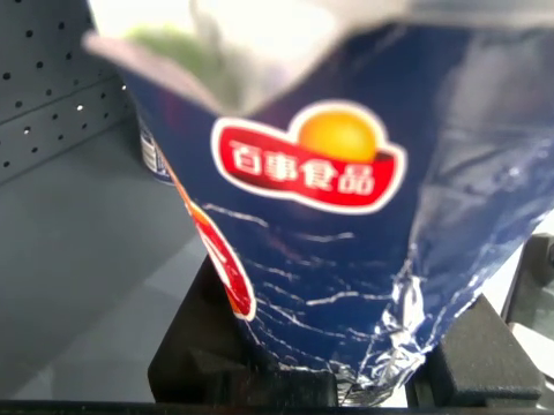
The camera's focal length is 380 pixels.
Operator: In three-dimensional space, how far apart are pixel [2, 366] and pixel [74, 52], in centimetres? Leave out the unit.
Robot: 23.6
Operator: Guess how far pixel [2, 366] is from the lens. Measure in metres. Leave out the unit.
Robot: 0.245
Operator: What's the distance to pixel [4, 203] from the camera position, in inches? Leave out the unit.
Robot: 12.4
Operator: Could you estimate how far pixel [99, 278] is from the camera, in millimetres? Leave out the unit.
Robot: 295
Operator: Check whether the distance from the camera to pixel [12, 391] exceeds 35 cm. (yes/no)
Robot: no
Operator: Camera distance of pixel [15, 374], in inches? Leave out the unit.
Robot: 9.6
